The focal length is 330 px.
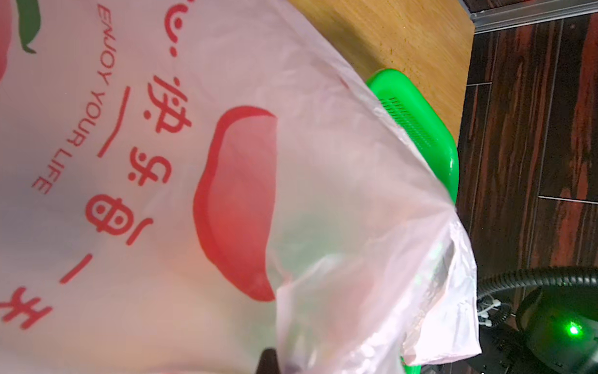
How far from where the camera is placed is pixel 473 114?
2.511ft

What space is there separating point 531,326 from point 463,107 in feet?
1.967

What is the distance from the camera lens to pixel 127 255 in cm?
16.3

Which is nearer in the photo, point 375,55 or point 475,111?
point 375,55

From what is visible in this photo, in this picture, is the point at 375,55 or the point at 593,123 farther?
the point at 593,123

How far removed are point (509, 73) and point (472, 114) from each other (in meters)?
0.103

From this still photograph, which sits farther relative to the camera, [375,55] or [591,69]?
[591,69]

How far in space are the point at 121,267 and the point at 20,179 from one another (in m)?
0.064

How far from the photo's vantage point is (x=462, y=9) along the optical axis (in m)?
0.669

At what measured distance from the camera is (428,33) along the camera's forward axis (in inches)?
22.64

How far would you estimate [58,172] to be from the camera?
158mm

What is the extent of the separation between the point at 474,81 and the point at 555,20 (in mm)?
169

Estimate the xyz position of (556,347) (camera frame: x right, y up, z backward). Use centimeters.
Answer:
(19.8, -11.6, -26.6)

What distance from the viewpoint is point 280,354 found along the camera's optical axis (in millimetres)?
81

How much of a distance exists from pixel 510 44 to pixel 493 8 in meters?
0.081

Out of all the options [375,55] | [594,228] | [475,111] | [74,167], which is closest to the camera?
[74,167]

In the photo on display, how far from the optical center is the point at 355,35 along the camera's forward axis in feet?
1.405

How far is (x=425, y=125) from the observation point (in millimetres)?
397

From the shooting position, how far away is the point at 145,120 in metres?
0.161

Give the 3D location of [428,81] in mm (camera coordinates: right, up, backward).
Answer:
(229, 176, -594)

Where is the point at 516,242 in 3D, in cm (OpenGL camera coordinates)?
(43.4, -10.3, -68.4)

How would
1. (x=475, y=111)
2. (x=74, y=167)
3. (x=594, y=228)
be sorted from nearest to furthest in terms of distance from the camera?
(x=74, y=167) < (x=594, y=228) < (x=475, y=111)

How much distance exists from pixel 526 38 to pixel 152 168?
0.832 metres
